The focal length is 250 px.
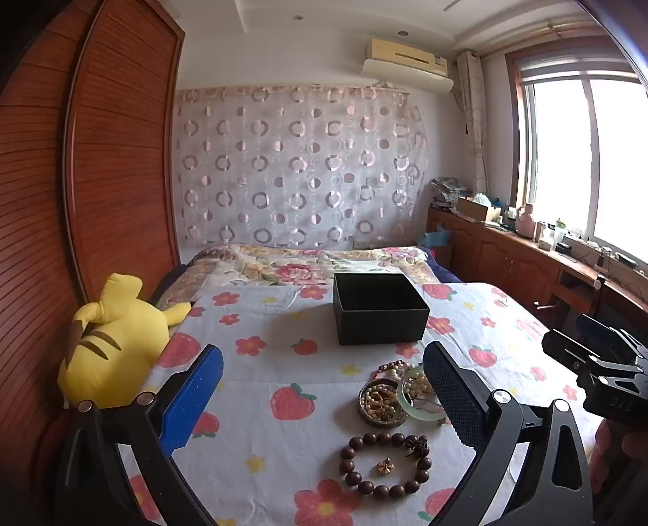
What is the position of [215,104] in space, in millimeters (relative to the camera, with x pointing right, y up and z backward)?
(-926, 1471, -1622)

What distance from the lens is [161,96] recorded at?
0.776m

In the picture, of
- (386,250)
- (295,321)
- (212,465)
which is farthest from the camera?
(386,250)

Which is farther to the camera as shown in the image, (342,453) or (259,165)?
(259,165)

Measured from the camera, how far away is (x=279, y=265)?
4.297 feet

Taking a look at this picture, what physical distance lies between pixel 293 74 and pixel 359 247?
68.50 inches

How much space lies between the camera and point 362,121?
6.074ft

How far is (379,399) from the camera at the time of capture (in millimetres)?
245

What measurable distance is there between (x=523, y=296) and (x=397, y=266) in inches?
33.49

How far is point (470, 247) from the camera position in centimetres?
167.3

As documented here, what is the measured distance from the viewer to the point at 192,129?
1673mm

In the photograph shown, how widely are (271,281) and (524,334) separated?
0.995 metres

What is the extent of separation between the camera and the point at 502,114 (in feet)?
4.580

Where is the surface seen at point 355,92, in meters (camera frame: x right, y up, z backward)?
(0.283, 1.602, -1.743)

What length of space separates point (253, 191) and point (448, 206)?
172.9 centimetres

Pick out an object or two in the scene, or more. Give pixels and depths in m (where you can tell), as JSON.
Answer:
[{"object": "brown wooden bead bracelet", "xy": [384, 465]}, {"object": "yellow plush toy", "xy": [113, 344], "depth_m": 0.409}, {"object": "floral quilt", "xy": [303, 263], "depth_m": 1.363}, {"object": "wooden wardrobe", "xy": [101, 162]}, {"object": "pale green jade bangle", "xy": [419, 398]}, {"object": "open black box", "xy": [380, 308]}]

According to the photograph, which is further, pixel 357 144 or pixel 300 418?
pixel 357 144

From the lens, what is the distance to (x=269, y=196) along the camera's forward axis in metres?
2.023
